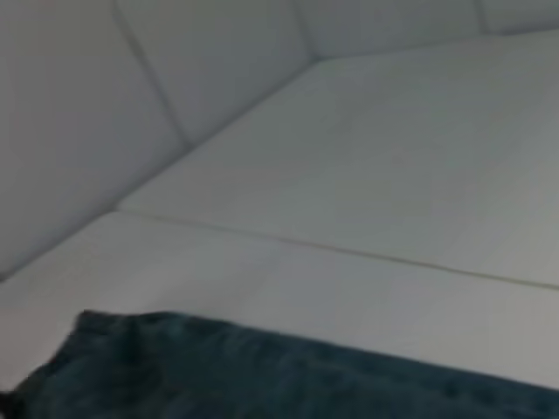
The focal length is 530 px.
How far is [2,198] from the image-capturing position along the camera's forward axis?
767 mm

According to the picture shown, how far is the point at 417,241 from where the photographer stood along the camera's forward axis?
47.8 centimetres

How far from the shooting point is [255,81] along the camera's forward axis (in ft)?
3.440

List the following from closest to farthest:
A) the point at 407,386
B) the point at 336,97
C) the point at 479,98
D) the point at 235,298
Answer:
the point at 407,386
the point at 235,298
the point at 479,98
the point at 336,97

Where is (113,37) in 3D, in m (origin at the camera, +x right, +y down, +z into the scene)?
(-0.270, -0.271, 0.836)

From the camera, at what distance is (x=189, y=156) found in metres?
0.974

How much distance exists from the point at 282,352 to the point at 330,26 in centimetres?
79.5

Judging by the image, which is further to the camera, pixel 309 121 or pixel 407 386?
pixel 309 121

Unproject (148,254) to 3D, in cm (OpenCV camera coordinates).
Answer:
(-17.5, 5.6, 67.8)

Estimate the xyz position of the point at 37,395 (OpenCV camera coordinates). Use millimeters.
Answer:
(-224, 167, 481)

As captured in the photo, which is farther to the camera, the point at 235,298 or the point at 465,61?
the point at 465,61

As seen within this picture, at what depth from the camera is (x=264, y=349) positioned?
42.9cm

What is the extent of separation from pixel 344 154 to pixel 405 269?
29.2 cm

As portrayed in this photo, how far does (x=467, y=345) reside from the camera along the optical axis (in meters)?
0.356

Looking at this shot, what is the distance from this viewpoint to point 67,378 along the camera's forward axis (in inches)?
18.97

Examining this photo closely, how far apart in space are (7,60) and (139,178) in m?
0.267

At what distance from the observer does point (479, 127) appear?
62.6cm

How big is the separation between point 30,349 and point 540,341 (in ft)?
1.666

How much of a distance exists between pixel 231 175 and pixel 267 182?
10.0 centimetres

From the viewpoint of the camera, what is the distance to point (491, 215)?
47.1cm

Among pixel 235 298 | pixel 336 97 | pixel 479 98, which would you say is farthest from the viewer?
pixel 336 97

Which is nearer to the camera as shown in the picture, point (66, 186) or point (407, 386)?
point (407, 386)

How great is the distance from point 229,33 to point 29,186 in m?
0.445
